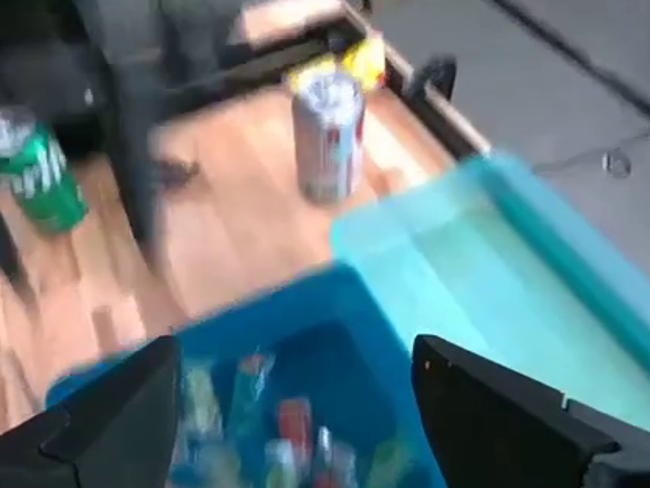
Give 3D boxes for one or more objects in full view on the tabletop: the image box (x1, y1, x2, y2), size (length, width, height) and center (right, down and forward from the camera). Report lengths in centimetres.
silver soda can: [291, 70, 365, 203]; [6.1, 5.3, 12.3]; [0.1, -8.8, 49.4] cm

